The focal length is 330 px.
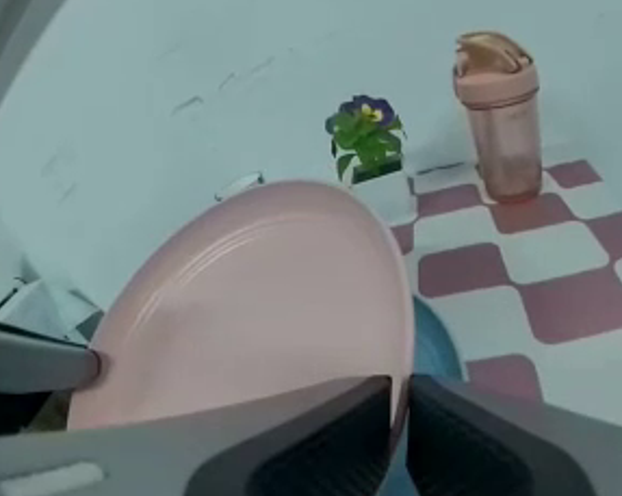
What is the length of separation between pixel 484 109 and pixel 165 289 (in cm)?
32.0

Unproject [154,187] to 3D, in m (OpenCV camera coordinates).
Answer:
(-0.358, -0.131, 0.739)

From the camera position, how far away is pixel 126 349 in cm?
23.4

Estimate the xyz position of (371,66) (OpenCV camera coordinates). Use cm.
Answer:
(7.5, -25.5, 41.1)

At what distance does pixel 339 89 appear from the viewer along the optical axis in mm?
450

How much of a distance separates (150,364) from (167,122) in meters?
0.532

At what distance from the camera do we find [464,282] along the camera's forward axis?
0.264 meters

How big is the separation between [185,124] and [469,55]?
51.7cm

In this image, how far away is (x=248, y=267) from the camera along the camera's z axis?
0.707ft

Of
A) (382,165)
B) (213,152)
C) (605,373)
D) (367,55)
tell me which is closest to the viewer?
(605,373)

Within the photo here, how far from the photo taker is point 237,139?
0.574m

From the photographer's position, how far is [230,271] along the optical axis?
223mm

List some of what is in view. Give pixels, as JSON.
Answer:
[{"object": "blue plate", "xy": [434, 336]}]

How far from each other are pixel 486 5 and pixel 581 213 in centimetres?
28.7

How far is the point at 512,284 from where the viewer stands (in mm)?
235

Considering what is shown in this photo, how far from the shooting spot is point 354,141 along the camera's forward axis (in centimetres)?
35.8

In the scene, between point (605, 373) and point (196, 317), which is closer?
point (605, 373)

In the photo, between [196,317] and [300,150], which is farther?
[300,150]
